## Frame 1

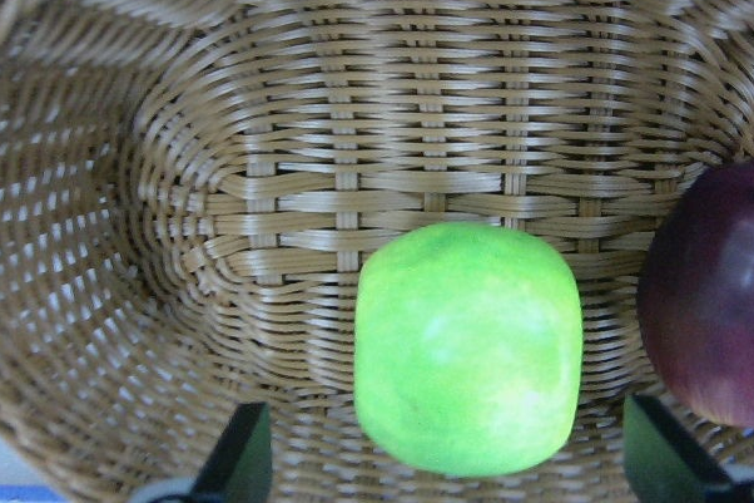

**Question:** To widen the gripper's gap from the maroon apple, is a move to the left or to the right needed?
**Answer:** left

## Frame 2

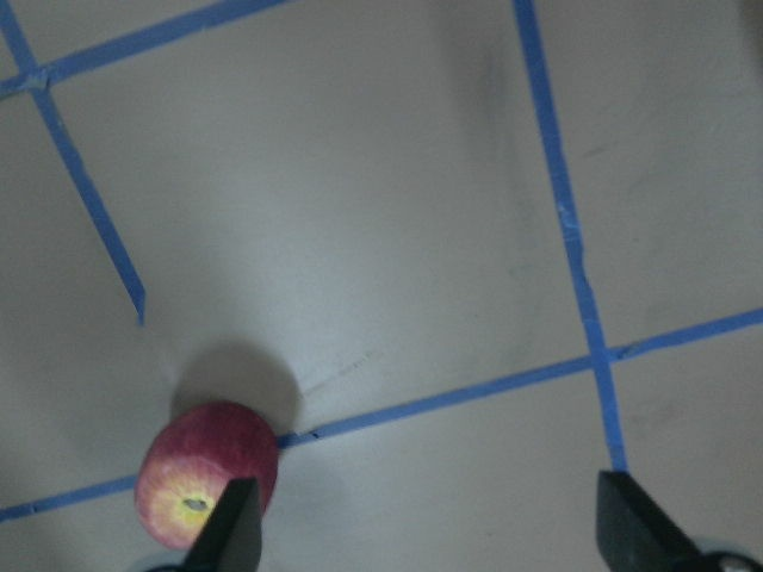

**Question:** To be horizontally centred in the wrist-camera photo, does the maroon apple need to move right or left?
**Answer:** right

